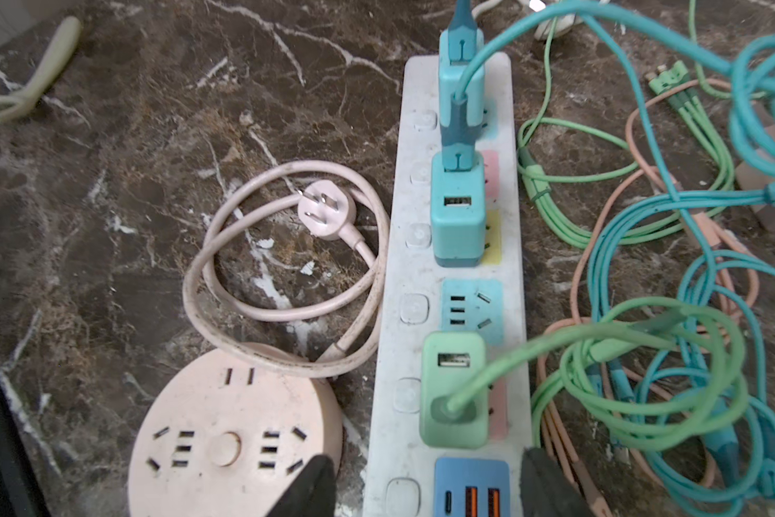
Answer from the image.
<question>How far do I need to slide sideways to line up with the round pink socket at <231, 458>, in centimetres?</question>
<answer>left: 9.5</answer>
<question>Figure out whether the teal plug at <457, 218> lies left or right of the hand.</question>
<answer>right</answer>
<question>from the fingertips, is the blue plug at <462, 82> under 9 cm away</question>
<answer>No.</answer>
<question>How far away along the pointing direction is the teal plug at <457, 218> from the gripper fingertips, in centimetres? Just the number.</question>
<answer>8.9</answer>
